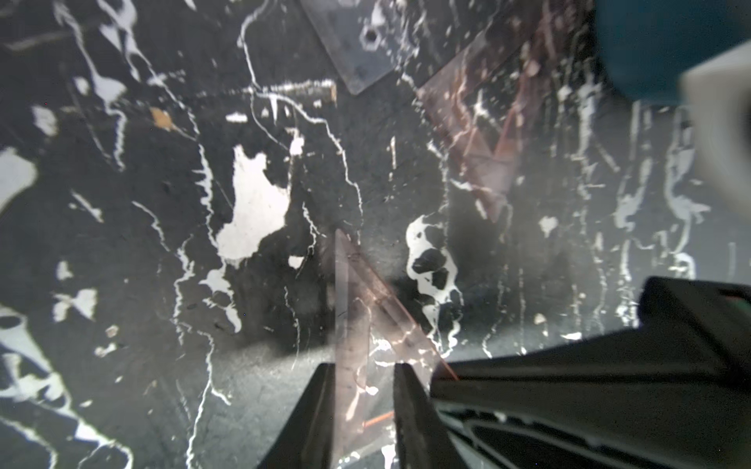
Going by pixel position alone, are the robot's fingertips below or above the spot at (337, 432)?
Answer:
above
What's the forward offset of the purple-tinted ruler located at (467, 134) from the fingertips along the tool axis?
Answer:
2.5 inches
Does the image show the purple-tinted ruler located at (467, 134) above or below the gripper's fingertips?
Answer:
above
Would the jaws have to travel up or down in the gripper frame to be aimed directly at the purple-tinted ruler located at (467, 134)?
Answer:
up
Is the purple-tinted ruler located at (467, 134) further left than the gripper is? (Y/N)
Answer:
N
